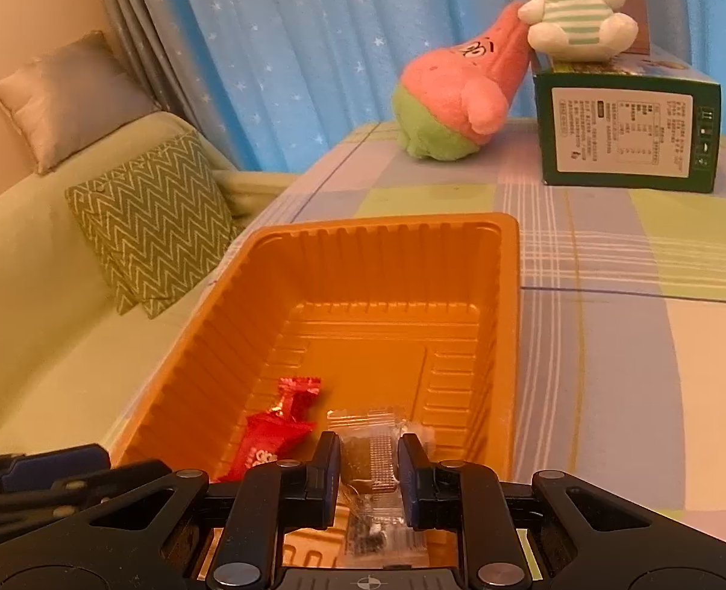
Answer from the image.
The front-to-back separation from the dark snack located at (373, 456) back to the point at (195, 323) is 16.8 cm.
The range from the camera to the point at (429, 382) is 29.6 cm.
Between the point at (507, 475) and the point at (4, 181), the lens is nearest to the point at (507, 475).
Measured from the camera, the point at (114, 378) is 93.6 cm away.
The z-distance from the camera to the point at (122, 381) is 91.7 cm.
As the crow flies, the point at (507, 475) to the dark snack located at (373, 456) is 7.0 cm.
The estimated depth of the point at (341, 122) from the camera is 111.4 cm.
